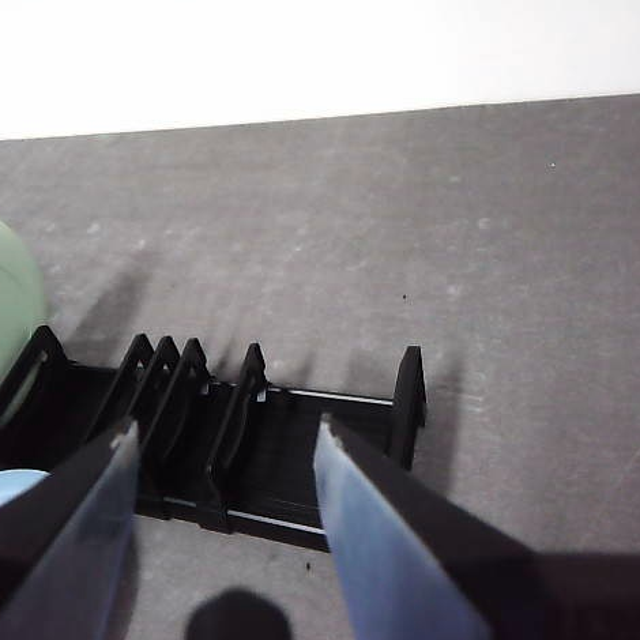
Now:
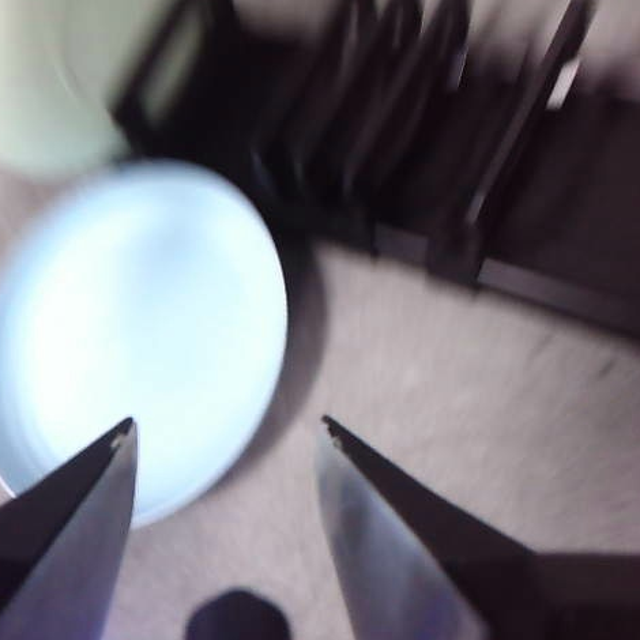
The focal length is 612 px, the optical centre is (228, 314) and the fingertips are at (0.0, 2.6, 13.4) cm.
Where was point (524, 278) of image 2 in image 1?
[255, 520]
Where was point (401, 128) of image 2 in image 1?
[173, 422]
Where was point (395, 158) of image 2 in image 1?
[172, 445]
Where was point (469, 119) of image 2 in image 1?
[216, 413]
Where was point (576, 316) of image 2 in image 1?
[286, 541]
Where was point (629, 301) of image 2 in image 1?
[310, 523]
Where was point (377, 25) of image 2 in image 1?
[154, 358]
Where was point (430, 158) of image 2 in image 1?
[196, 443]
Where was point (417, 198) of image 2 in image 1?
[189, 473]
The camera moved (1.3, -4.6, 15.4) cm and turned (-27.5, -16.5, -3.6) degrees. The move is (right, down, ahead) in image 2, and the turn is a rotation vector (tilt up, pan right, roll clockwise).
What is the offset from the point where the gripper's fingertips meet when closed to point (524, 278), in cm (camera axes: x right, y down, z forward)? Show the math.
Same point in image 1: (255, 520)
Lens distortion: small
With the camera's turn undone = (255, 520) rotated by (27.5, 16.5, 3.6) degrees = (433, 226)
Parallax in x = 433 - 524 = -91 px
Pixels from centre = 433 - 228 = 205 px
Depth = (focal length × move right - pixels from centre × move ahead) / parallax = (612 × 1.3 - 205 × 15.4) / (-91) = (795.6 - 3157) / (-91) = -2361.4 / (-91) = 25.9 cm
Right of the camera = (x - centre x) × depth / focal length = (524 - 228) × 25.9 / 612 = 12.5 cm
Down from the camera = (y - centre y) × depth / focal length = (278 - 314) × 25.9 / 612 = -1.5 cm
From the fingertips = (right, down, depth) - fingertips = (12.5, -1.5, 25.9) - (0.0, 2.6, 13.4) = (12.5, -4.1, 12.5) cm
Between the fingers? no
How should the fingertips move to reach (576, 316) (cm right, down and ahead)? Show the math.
Same point in image 1: (286, 541)
Lens distortion: small
With the camera's turn undone = (286, 541) rotated by (27.5, 16.5, 3.6) degrees = (463, 249)
Parallax in x = 463 - 576 = -113 px
Pixels from centre = 463 - 228 = 235 px
Depth = (focal length × move right - pixels from centre × move ahead) / parallax = (612 × 1.3 - 235 × 15.4) / (-113) = (795.6 - 3619) / (-113) = -2823.4 / (-113) = 25.0 cm
Right of the camera = (x - centre x) × depth / focal length = (576 - 228) × 25.0 / 612 = 14.2 cm
Down from the camera = (y - centre y) × depth / focal length = (316 - 314) × 25.0 / 612 = 0.1 cm
From the fingertips = (right, down, depth) - fingertips = (14.2, 0.1, 25.0) - (0.0, 2.6, 13.4) = (14.2, -2.5, 11.6) cm
Between the fingers? no
